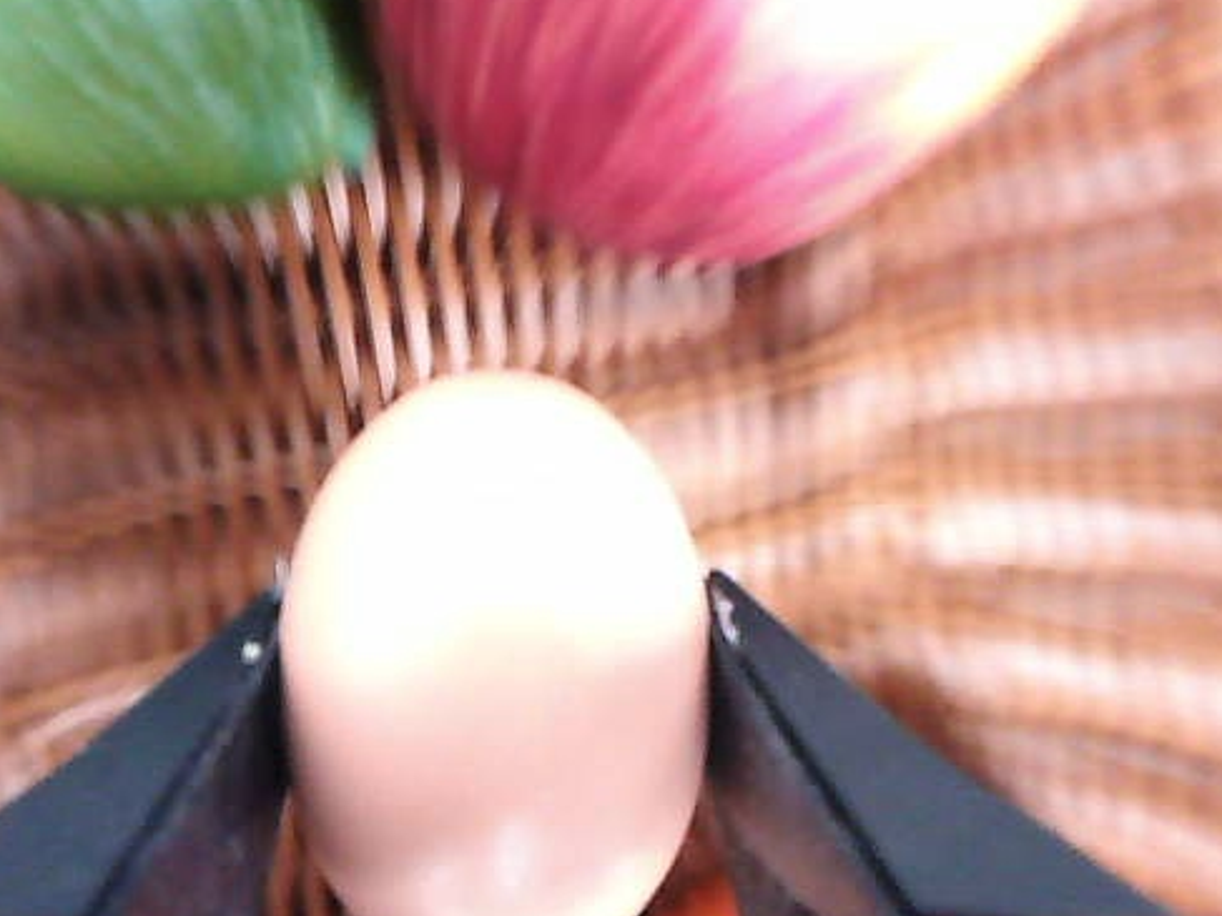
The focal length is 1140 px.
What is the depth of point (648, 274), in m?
0.17
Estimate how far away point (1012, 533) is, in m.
0.16
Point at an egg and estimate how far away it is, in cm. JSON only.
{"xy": [493, 621], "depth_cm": 10.2}
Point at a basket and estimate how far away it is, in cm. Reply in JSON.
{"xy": [3, 442], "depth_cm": 16.1}
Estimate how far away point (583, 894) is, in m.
0.10
